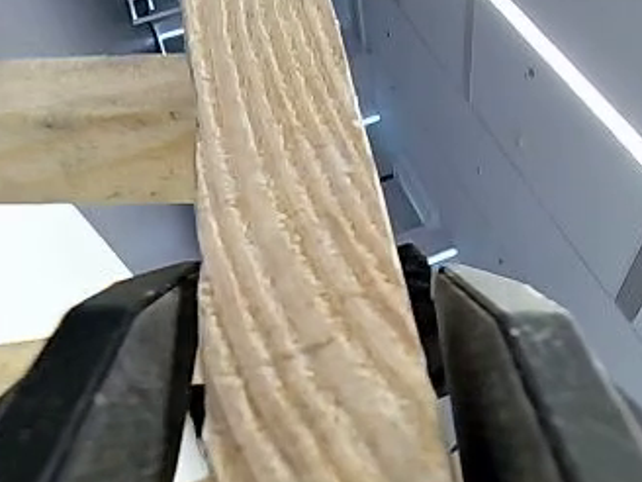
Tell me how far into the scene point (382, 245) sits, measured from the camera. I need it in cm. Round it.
Roughly 9 centimeters.
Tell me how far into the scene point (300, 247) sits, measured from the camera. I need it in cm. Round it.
Roughly 9 centimeters.
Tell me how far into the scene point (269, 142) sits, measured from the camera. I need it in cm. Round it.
Roughly 10 centimeters.
